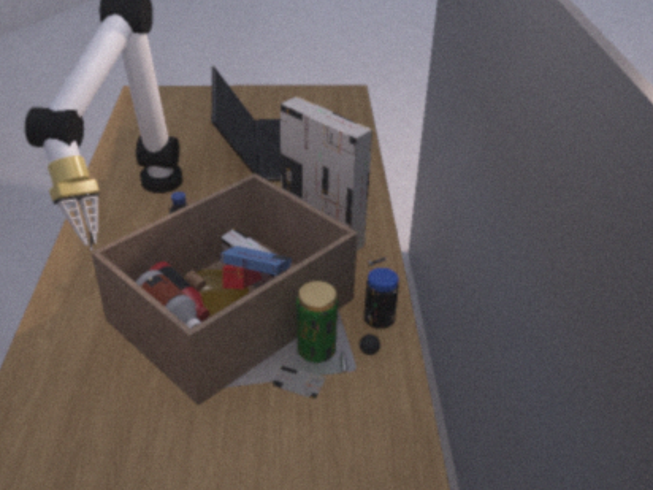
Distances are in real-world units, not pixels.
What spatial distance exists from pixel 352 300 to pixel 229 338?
33.8 centimetres

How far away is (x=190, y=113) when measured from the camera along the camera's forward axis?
2124 millimetres

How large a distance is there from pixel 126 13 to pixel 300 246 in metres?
0.596

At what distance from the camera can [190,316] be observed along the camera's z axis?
1.270m

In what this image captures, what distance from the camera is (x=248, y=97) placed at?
221.6cm

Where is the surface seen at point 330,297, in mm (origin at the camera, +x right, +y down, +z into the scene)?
(6, 92, 1265)

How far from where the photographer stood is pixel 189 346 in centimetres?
116.5

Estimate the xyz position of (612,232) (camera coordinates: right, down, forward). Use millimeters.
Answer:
(393, -18, 1002)

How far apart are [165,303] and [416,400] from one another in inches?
18.68

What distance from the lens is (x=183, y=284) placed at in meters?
1.362

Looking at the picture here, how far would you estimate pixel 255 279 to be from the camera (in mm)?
1415

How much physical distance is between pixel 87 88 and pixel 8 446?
690 mm

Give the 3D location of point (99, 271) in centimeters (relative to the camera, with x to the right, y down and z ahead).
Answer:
(-42.4, 5.0, 132.2)

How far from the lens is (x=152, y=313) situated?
3.994 feet

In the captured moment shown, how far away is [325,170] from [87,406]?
66.6 centimetres

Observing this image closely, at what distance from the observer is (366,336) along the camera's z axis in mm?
1340

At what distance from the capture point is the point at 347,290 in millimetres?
1448
